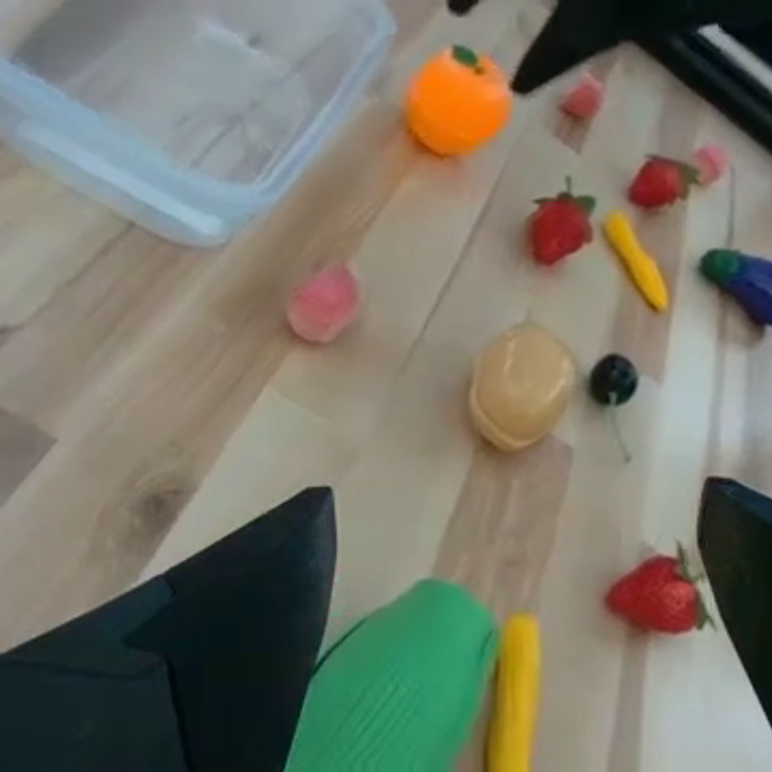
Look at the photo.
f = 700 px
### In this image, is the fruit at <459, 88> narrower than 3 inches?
Yes.

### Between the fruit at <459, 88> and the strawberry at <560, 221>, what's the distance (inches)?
3.4 inches.

